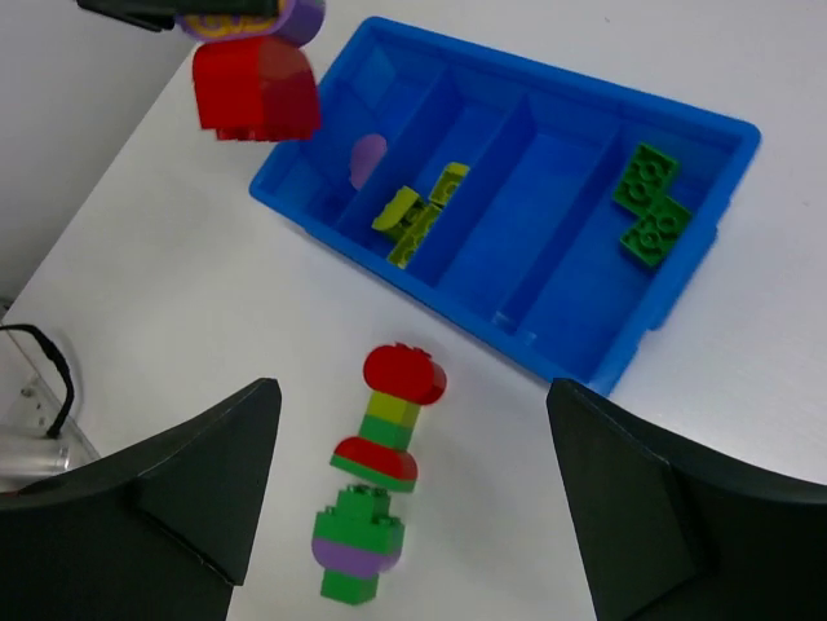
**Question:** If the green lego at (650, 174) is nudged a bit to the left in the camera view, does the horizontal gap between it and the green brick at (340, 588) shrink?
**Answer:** yes

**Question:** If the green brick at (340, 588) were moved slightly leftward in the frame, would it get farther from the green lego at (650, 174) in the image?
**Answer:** yes

